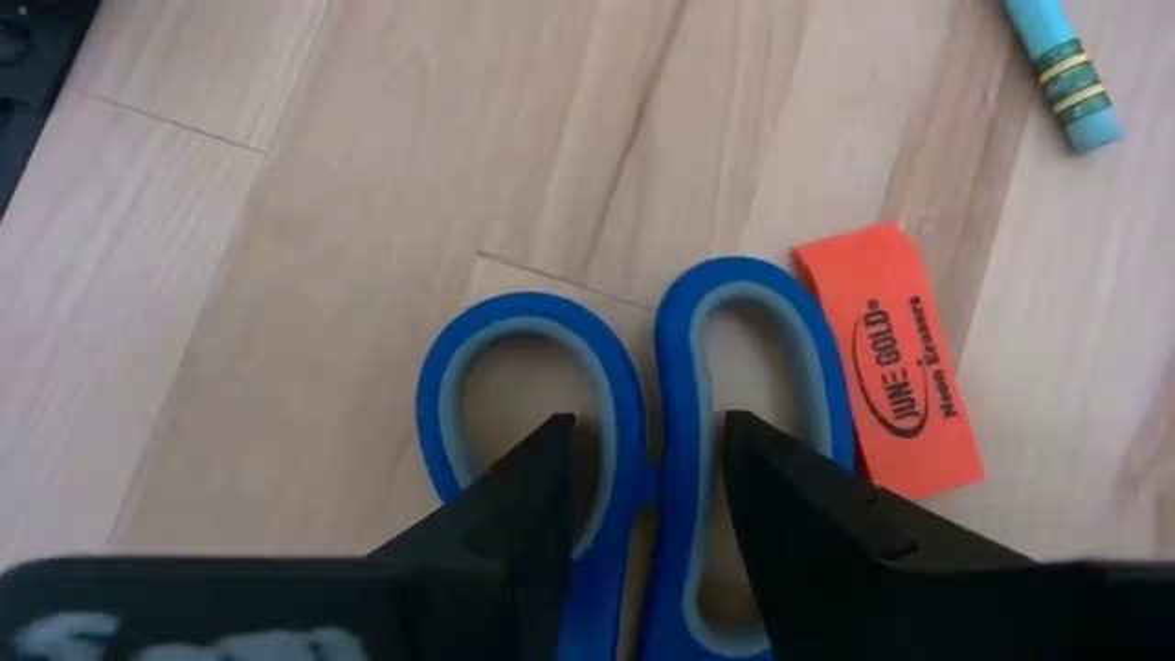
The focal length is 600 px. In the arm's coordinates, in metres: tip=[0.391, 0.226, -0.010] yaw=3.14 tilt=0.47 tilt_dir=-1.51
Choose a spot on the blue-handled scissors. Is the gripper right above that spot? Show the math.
Blue-handled scissors: pixel (634, 414)
Going straight down, the gripper lands at: (646, 433)
Offset right in the image ≈ -0.003 m
Offset up in the image ≈ 0.004 m
Image right, in the arm's axes = (cos(yaw), sin(yaw)) = (cos(3.14), sin(3.14)) = (-1.000, 0.002)
Image up, in the arm's axes = (-sin(yaw), cos(yaw)) = (-0.002, -1.000)
Move = offset right * image right + offset up * image up = -0.003 * (-1.000, 0.002) + 0.004 * (-0.002, -1.000) = (0.003, -0.004) m
Goal = tip + move = (0.391, 0.226) + (0.003, -0.004) = (0.394, 0.222) m
Distance to move = sqrt(0.003^2 + (-0.004)^2) = 0.005 m
Lined up (within 0.02 m)? 0.005 < 0.02, so yes
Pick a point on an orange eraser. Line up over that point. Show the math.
Orange eraser: pixel (900, 358)
Going straight down, the gripper lands at: (646, 433)
Offset right in the image ≈ 0.045 m
Offset up in the image ≈ 0.014 m
Image right, in the arm's axes = (cos(yaw), sin(yaw)) = (cos(3.14), sin(3.14)) = (-1.000, 0.002)
Image up, in the arm's axes = (-sin(yaw), cos(yaw)) = (-0.002, -1.000)
Move = offset right * image right + offset up * image up = 0.045 * (-1.000, 0.002) + 0.014 * (-0.002, -1.000) = (-0.045, -0.014) m
Goal = tip + move = (0.391, 0.226) + (-0.045, -0.014) = (0.346, 0.212) m
Distance to move = sqrt((-0.045)^2 + (-0.014)^2) = 0.047 m
Lined up before the move (within 0.02 m)? 0.047 >= 0.02, so no
